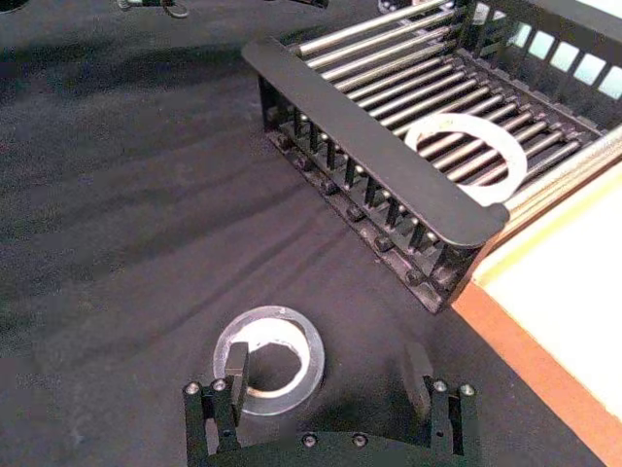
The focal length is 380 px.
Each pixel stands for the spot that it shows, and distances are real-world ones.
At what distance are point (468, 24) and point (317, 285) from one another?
0.309 meters

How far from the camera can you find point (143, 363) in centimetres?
22.7

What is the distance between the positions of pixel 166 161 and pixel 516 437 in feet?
1.047

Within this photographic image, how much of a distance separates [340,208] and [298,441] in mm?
191

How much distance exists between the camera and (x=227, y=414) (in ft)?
0.481

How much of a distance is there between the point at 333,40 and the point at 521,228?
20.4 centimetres

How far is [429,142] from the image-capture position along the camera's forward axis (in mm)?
328

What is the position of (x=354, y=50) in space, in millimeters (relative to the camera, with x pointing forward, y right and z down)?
(324, 35, -161)

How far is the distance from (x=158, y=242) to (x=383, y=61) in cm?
27.1

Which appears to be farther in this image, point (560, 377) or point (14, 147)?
point (14, 147)

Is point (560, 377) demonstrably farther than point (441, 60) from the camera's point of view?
No

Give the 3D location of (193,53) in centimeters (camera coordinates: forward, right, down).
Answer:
(43.7, -13.7, -21.3)

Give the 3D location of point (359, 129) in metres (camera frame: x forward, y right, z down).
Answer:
(0.214, 0.026, -0.061)

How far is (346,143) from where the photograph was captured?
0.208m

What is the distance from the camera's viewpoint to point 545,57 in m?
0.323

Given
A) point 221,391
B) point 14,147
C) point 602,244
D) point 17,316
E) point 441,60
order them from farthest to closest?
point 441,60 > point 14,147 > point 602,244 > point 17,316 > point 221,391

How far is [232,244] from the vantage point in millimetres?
277

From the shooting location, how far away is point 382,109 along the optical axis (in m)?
0.347

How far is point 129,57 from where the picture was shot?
43.6 cm

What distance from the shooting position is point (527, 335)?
0.651 feet

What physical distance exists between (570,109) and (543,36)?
7.9cm

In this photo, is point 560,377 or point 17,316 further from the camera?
point 17,316

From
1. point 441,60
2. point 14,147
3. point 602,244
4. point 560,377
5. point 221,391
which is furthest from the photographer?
point 441,60
